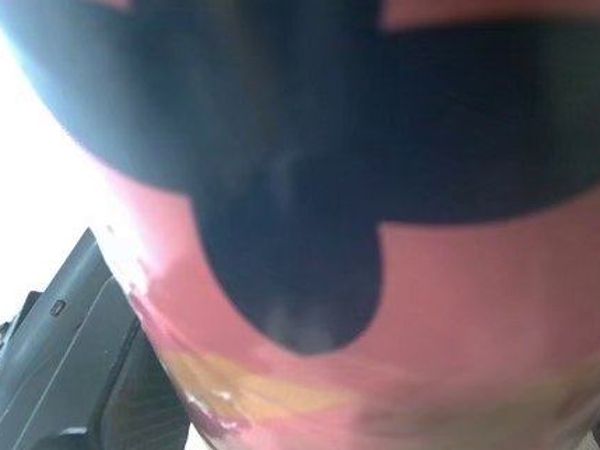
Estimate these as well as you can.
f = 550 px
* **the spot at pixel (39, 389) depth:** 59 mm.
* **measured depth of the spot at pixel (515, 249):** 44 mm.
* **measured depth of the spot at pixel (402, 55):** 36 mm.
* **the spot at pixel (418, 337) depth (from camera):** 50 mm.
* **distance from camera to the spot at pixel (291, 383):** 56 mm.
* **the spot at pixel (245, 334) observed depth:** 54 mm.
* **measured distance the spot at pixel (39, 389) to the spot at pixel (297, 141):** 41 mm.
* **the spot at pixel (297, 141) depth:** 40 mm.
